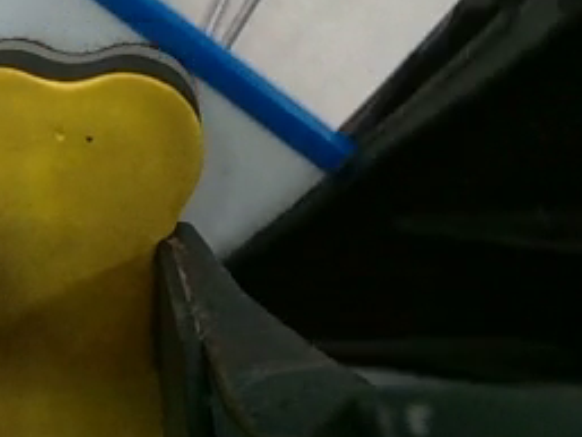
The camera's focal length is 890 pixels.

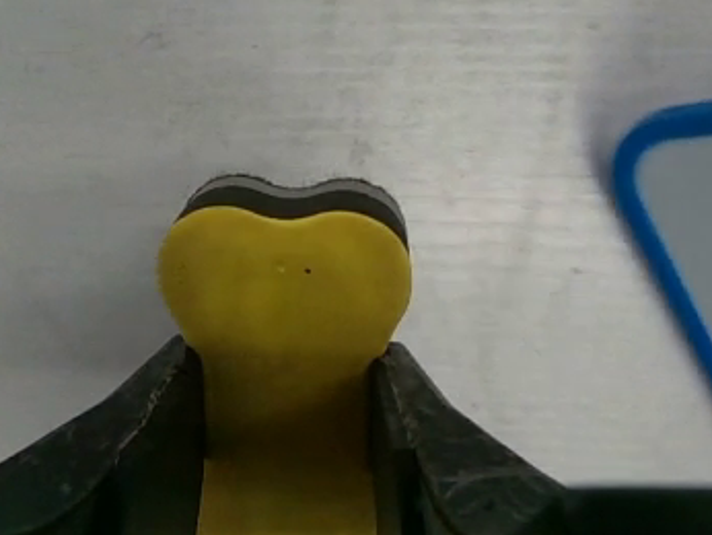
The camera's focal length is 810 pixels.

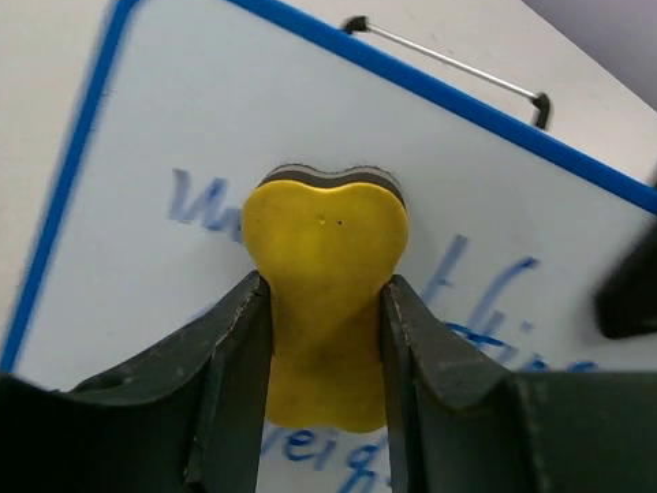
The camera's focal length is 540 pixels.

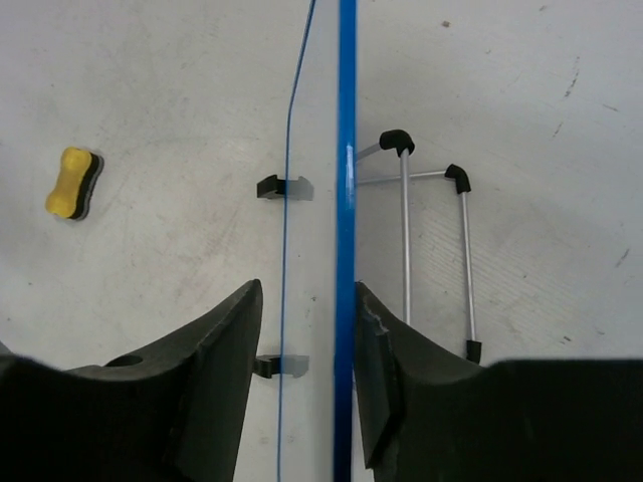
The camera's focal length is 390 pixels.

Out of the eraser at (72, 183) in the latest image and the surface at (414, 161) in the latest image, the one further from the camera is the eraser at (72, 183) in the latest image.
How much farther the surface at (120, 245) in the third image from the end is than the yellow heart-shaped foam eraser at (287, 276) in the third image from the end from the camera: 51 mm.
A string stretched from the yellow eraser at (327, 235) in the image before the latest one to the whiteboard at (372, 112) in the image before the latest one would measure 35 mm.
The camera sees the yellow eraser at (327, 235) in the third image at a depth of 125 mm.
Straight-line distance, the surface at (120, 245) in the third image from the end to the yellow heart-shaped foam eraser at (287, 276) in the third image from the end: 66 mm.
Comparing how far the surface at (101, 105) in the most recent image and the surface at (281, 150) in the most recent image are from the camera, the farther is the surface at (101, 105) in the most recent image.
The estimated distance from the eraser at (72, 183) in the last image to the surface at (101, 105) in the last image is 91 mm.
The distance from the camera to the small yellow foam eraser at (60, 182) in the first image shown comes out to 122 mm.
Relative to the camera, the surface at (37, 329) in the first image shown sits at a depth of 133 mm.
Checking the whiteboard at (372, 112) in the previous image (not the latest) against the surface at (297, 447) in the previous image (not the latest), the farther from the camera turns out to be the surface at (297, 447) in the previous image (not the latest).
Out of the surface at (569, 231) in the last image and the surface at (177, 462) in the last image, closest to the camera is the surface at (177, 462) in the last image.
